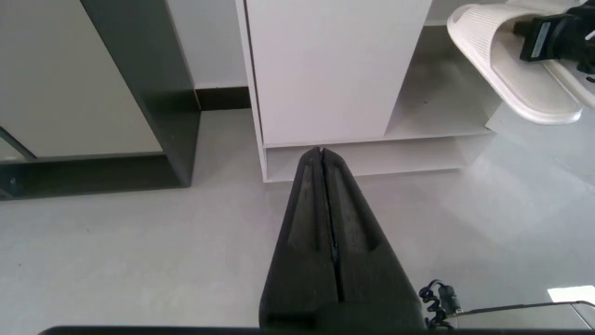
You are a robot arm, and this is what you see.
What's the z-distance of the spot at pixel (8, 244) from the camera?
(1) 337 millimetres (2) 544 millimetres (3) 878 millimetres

2

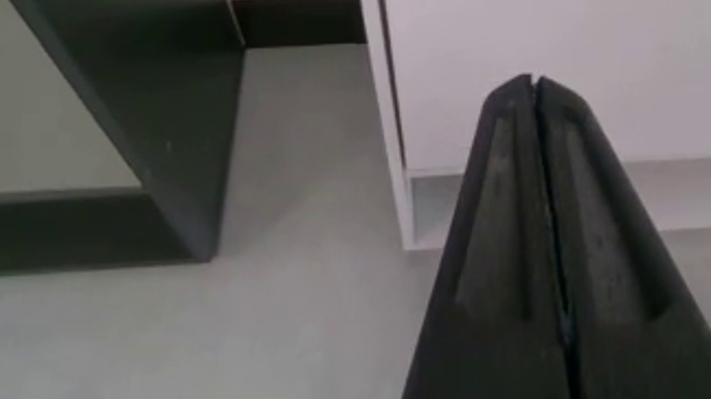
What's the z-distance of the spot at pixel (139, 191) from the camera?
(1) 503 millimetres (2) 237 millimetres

1

